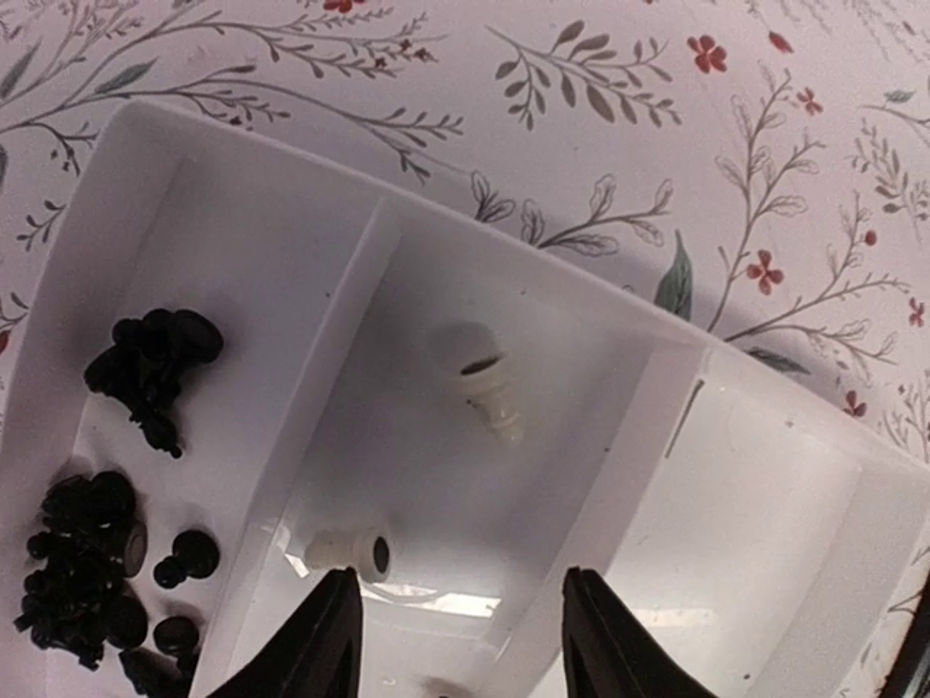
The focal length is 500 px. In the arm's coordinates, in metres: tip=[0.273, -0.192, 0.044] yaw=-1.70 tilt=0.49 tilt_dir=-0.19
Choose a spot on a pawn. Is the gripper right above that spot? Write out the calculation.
Pawn: pixel (195, 553)
Where the gripper would land: (458, 532)
Error right in the picture ≈ -0.079 m
Error up in the picture ≈ -0.009 m
Picture right, in the arm's axes = (cos(yaw), sin(yaw)) = (cos(-1.70), sin(-1.70)) = (-0.129, -0.992)
Picture up, in the arm's axes = (-sin(yaw), cos(yaw)) = (0.992, -0.129)
Move = error right * picture right + error up * picture up = -0.079 * (-0.129, -0.992) + (-0.009) * (0.992, -0.129) = (0.001, 0.080) m
Target = tip + move = (0.273, -0.192) + (0.001, 0.080) = (0.274, -0.112) m
Distance to move = sqrt(0.001^2 + 0.080^2) = 0.080 m
Lined up (within 0.02 m)? 0.080 >= 0.02, so no
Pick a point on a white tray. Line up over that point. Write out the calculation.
White tray: pixel (744, 515)
Where the gripper would land: (458, 532)
Error right in the picture ≈ 0.091 m
Error up in the picture ≈ -0.001 m
Picture right, in the arm's axes = (cos(yaw), sin(yaw)) = (cos(-1.70), sin(-1.70)) = (-0.129, -0.992)
Picture up, in the arm's axes = (-sin(yaw), cos(yaw)) = (0.992, -0.129)
Move = error right * picture right + error up * picture up = 0.091 * (-0.129, -0.992) + (-0.001) * (0.992, -0.129) = (-0.013, -0.090) m
Target = tip + move = (0.273, -0.192) + (-0.013, -0.090) = (0.260, -0.282) m
Distance to move = sqrt((-0.013)^2 + (-0.090)^2) = 0.091 m
Lined up before moving (within 0.02 m)? 0.091 >= 0.02, so no
